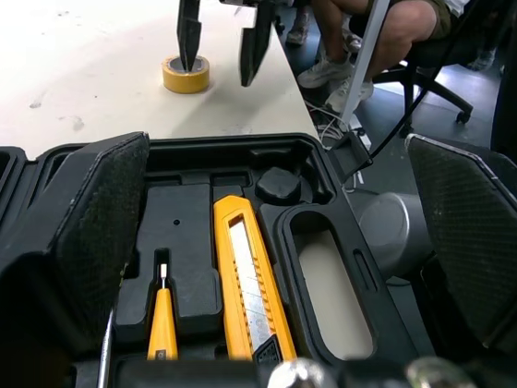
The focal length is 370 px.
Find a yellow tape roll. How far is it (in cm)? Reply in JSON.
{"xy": [179, 80], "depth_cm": 37.8}
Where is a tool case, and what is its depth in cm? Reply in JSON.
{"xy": [154, 200], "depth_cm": 22.9}
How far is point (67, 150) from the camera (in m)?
0.252
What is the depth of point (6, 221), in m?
0.211
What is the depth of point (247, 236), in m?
0.216
